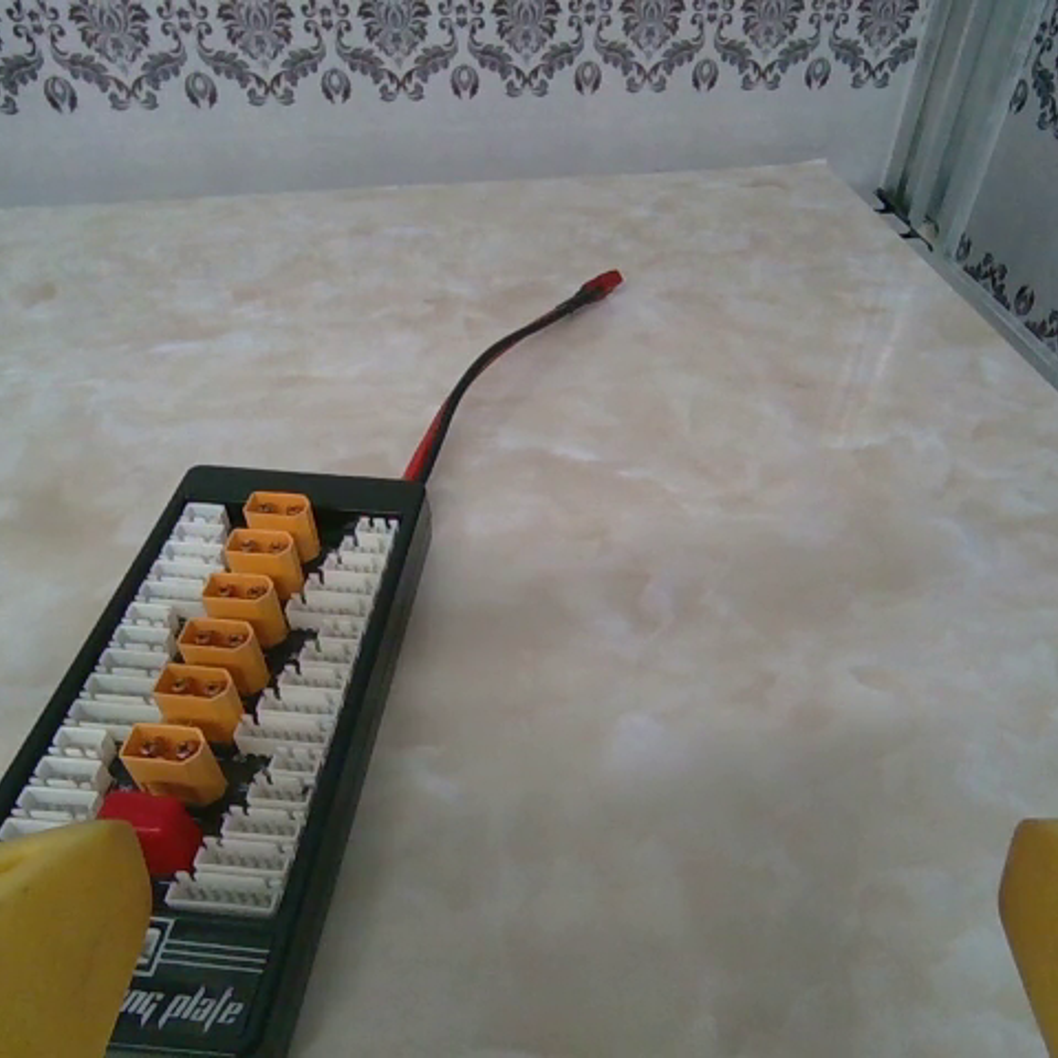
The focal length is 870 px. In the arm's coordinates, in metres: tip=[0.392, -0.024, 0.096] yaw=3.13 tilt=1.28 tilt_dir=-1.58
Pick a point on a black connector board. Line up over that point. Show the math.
Black connector board: pixel (199, 726)
Going straight down, the gripper lands: below the image
Gap right in the image: about -0.078 m
Gap up in the image: about 0.062 m
Image right, in the arm's axes = (cos(yaw), sin(yaw)) = (cos(3.13), sin(3.13)) = (-1.000, 0.012)
Image up, in the arm's axes = (-sin(yaw), cos(yaw)) = (-0.012, -1.000)
Move = gap right * image right + gap up * image up = -0.078 * (-1.000, 0.012) + 0.062 * (-0.012, -1.000) = (0.077, -0.063) m
Target = tip + move = (0.392, -0.024) + (0.077, -0.063) = (0.469, -0.087) m
Length of the move = sqrt(0.077^2 + (-0.063)^2) = 0.099 m
Already lined up (within 0.02 m)? 0.099 >= 0.02, so no
